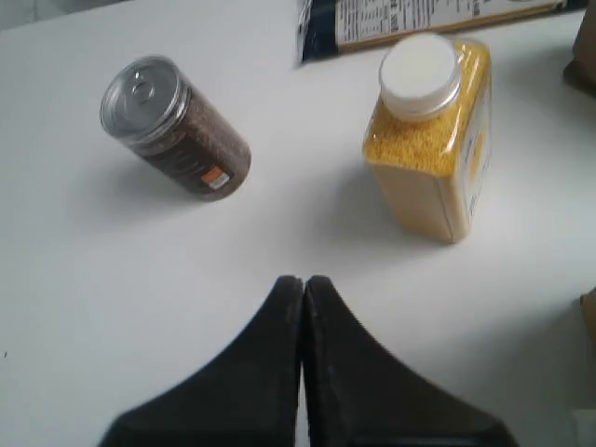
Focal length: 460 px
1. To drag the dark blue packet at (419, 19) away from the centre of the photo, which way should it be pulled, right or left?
right
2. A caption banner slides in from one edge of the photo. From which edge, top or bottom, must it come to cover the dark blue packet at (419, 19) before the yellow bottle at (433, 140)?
top
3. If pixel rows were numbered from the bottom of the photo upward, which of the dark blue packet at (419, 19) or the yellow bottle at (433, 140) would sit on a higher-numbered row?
the dark blue packet
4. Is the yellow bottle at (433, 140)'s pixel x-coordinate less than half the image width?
no
